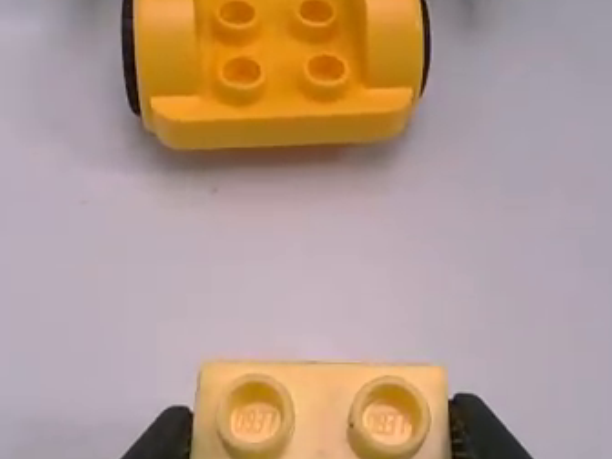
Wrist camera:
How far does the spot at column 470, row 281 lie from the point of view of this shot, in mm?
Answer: 142mm.
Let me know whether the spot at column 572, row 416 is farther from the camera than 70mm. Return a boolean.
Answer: True
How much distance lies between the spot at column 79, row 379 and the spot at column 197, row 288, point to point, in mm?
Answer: 26mm.
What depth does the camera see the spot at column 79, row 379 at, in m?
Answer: 0.126m.
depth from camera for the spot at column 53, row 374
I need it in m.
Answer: 0.127m.
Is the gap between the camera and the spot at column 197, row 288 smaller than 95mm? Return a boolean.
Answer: False
